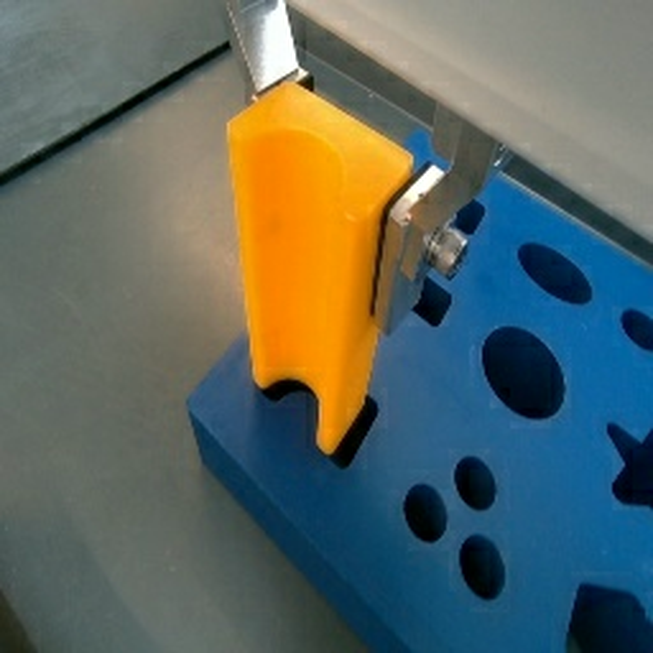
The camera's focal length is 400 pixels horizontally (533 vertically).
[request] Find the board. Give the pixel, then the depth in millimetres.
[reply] <508, 488>, 176 millimeters
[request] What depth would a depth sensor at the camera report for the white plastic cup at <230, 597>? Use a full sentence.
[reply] There isn't a white plastic cup in this view.
